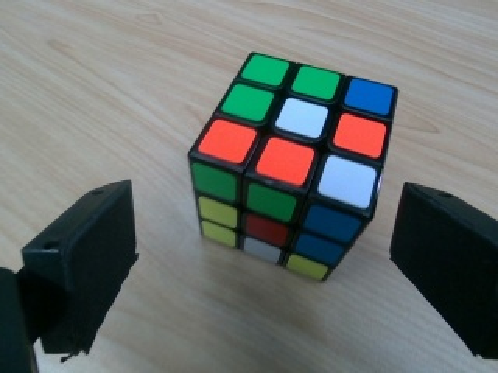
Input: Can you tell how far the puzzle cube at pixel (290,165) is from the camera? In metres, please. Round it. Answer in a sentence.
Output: From where the picture was taken, the puzzle cube at pixel (290,165) is about 0.10m away.
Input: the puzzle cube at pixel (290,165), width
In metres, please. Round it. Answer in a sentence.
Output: The puzzle cube at pixel (290,165) has a width of 0.05m.
